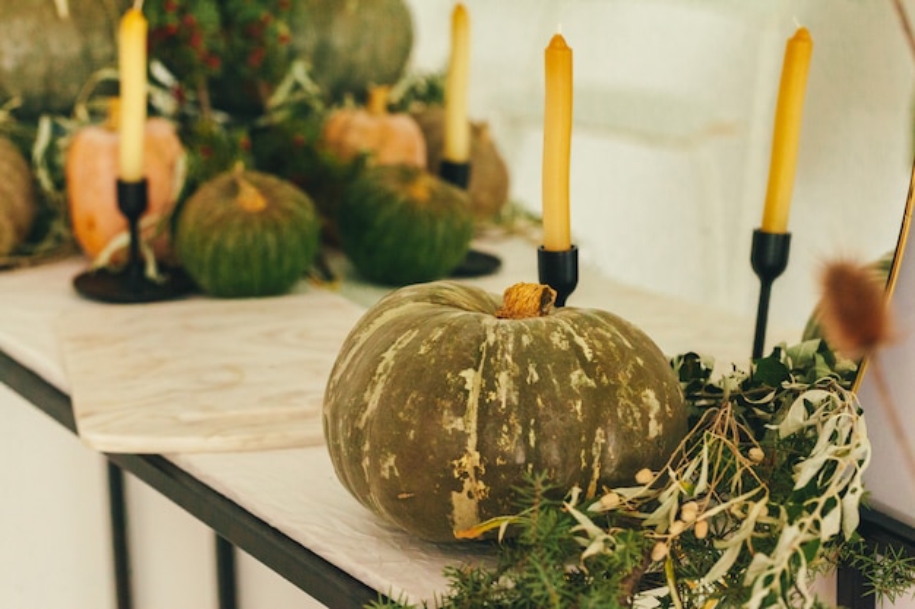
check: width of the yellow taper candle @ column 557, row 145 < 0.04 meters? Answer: yep
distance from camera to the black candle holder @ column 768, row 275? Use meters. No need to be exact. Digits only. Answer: 1.62
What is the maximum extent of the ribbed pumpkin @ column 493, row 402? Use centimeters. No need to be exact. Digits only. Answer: 25
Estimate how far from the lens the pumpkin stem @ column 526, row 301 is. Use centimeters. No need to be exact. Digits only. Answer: 143
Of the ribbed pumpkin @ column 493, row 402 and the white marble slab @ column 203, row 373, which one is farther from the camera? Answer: white marble slab
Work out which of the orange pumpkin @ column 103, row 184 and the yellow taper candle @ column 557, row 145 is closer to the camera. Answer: yellow taper candle
